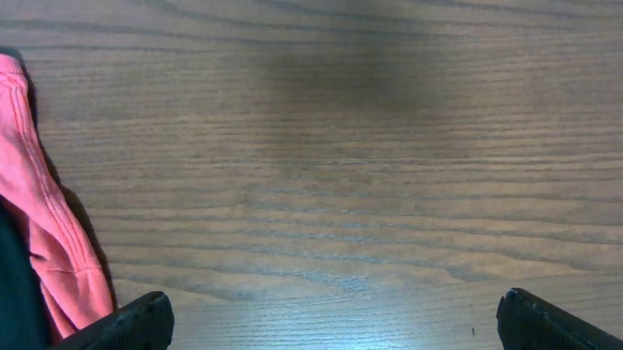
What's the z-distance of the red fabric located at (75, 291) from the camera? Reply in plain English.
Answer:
The z-distance from the camera to the red fabric is 23.9 centimeters.
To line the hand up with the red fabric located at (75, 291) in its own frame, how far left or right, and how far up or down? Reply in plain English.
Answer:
The sideways and vertical offset from the gripper's axis to the red fabric located at (75, 291) is 18.1 centimeters to the left and 9.9 centimeters down.
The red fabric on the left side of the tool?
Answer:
yes
